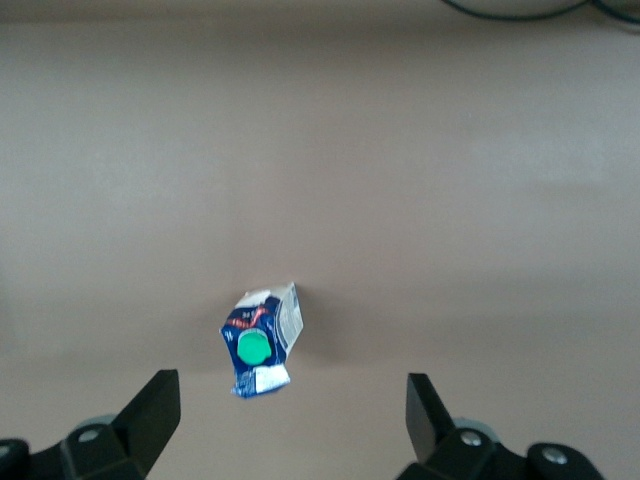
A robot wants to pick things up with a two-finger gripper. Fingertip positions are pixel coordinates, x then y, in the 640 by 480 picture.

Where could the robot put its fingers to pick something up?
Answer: [[222, 346], [294, 344]]

